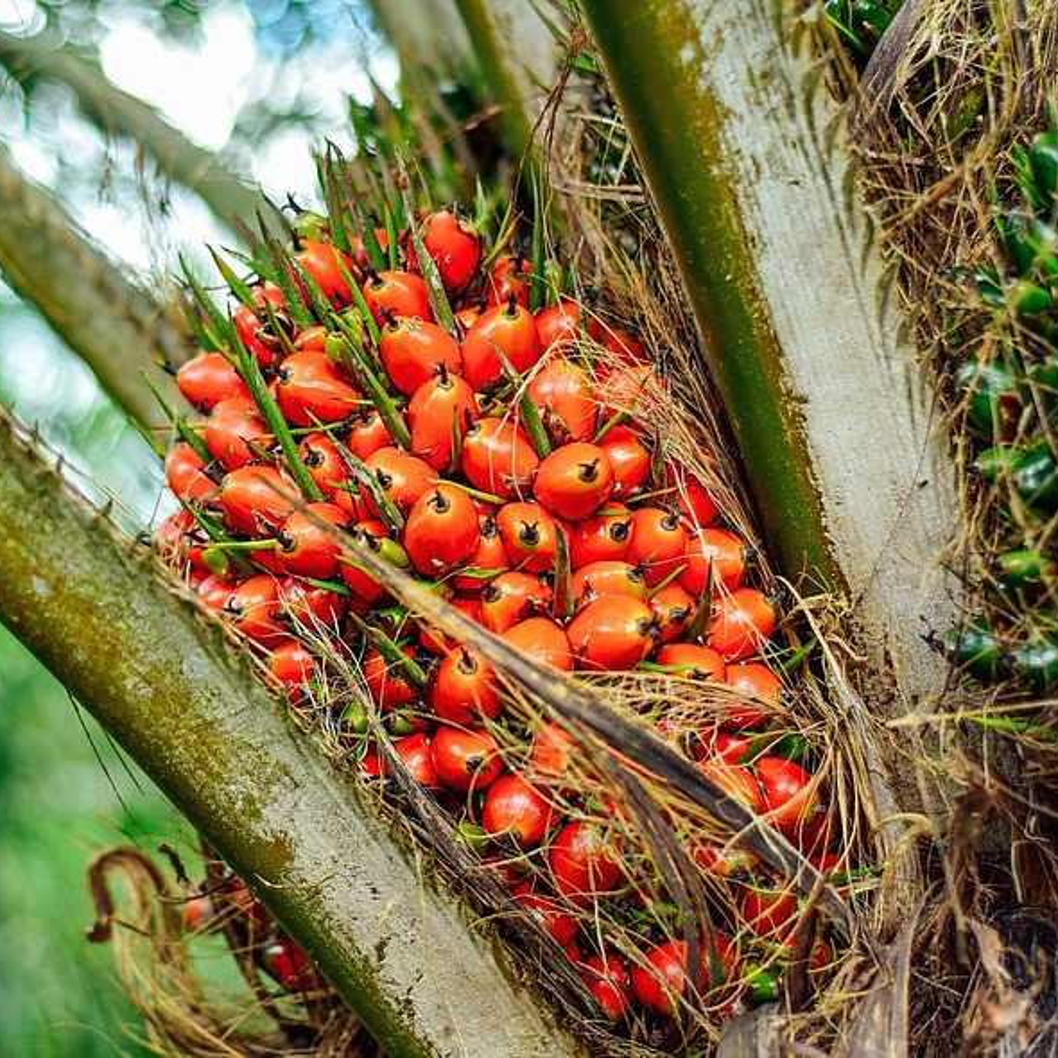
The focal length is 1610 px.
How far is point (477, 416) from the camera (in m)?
0.667
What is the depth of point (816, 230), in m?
0.590
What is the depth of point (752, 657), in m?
0.634
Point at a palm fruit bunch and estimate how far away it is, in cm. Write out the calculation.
Pixel: (529, 555)
Edge pixels: (282, 246), (771, 997)
Size in the image = sqrt((771 - 282)**2 + (997 - 246)**2) = 896 px
Actual size ~ 36.0 cm
Depth = focal length * actual size / size in the image = 1610 * 36.0 / 896 = 64.7 cm
